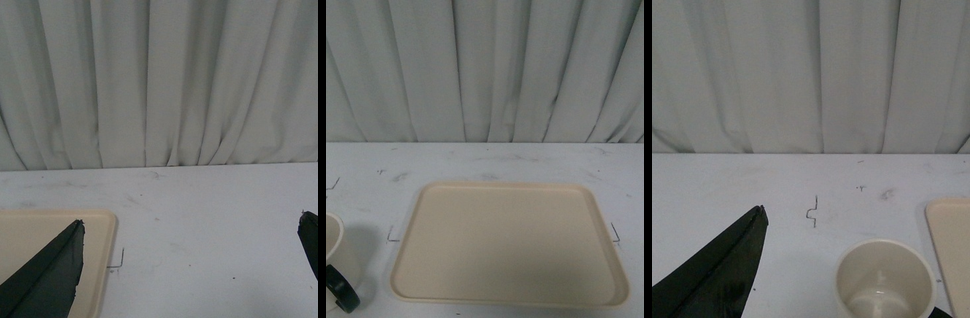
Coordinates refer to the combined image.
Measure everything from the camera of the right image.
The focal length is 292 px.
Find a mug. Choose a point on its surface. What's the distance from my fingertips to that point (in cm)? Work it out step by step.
Where the fingertips would meet: pixel (878, 208), depth ≈ 10.2 cm
Mug: pixel (884, 280), depth ≈ 33.6 cm
Ahead = object depth - fingertip depth = 33.6 - 10.2 = 23.4 cm
Right of the fingertips ≈ 2.7 cm
Down from the fingertips ≈ 13.4 cm
Total distance = sqrt(ahead^2 + right^2 + down^2) = sqrt(23.4^2 + 2.7^2 + 13.4^2) = 27.1 cm
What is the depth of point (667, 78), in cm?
47.4
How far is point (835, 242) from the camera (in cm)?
41.0
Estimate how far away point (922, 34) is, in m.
0.446
